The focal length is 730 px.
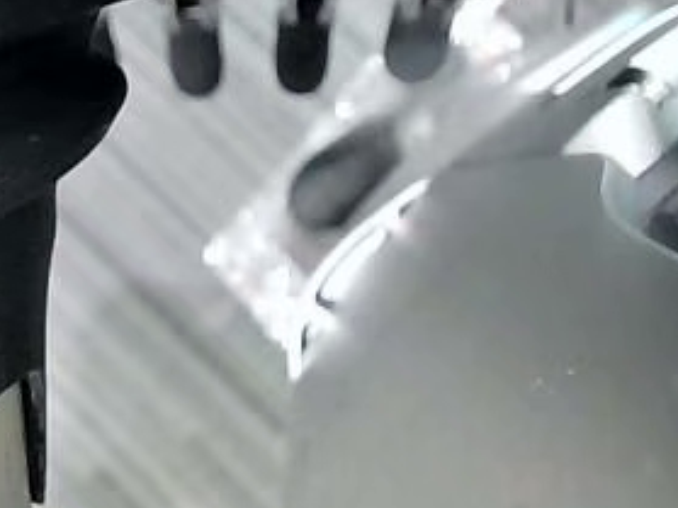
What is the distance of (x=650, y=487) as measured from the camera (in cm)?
11.1

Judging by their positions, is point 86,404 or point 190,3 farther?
point 86,404

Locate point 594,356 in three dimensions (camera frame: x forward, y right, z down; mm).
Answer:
(129, 39, 16)

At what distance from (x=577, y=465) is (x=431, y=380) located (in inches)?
1.68

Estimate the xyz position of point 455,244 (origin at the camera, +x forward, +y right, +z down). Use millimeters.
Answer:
(184, 27, -3)

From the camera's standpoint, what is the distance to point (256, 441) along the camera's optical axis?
0.59m

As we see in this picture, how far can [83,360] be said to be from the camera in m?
0.57

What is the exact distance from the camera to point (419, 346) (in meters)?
0.17

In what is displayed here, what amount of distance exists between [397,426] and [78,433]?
1.595ft

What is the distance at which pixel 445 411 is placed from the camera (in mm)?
150

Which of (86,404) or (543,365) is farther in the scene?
(86,404)

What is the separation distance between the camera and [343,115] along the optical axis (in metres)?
0.57

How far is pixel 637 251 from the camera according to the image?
14.2 centimetres

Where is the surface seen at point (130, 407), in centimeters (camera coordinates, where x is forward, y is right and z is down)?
(58.2, -16.7, 12.2)

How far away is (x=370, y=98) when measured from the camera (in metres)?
0.57

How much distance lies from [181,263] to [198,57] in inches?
16.78

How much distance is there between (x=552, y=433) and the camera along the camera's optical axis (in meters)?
0.13

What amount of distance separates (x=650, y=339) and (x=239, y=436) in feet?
1.65

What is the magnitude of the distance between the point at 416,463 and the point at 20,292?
97 millimetres
